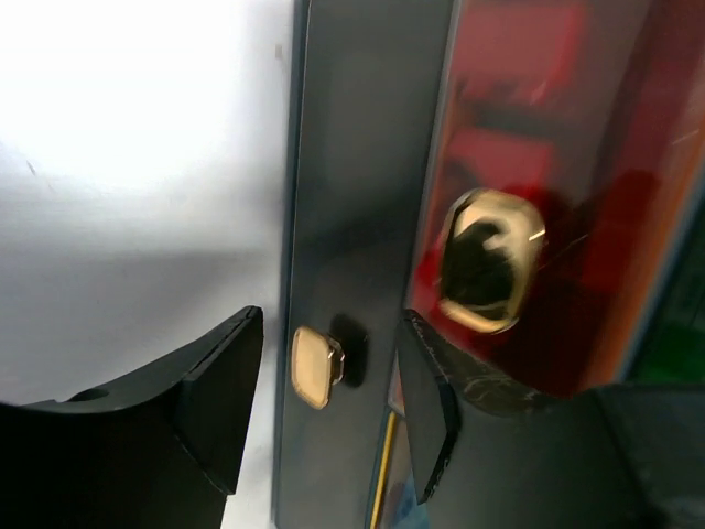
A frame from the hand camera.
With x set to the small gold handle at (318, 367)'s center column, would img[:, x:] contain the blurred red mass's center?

yes

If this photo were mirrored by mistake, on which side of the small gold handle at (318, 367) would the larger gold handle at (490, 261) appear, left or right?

left

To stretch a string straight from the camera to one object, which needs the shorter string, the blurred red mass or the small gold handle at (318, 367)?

the blurred red mass

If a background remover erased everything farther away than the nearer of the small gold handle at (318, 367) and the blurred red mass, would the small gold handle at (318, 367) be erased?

yes

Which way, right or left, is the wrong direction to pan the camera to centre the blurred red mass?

left

